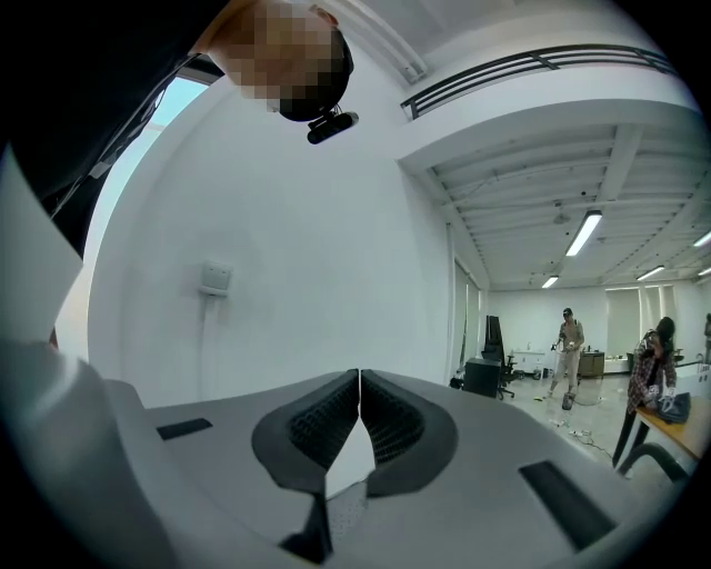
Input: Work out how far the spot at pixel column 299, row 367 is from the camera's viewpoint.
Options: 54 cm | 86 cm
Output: 54 cm
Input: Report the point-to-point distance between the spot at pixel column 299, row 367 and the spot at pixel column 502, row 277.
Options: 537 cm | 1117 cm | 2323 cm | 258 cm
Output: 537 cm
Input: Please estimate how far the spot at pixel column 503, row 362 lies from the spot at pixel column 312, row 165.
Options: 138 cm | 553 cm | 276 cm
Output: 553 cm
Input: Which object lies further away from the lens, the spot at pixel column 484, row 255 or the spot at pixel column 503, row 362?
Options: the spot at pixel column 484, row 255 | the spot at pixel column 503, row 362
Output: the spot at pixel column 503, row 362
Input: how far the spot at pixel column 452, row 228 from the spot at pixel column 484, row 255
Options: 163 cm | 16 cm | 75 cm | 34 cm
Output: 163 cm
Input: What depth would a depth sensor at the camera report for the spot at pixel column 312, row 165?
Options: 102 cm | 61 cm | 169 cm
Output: 61 cm
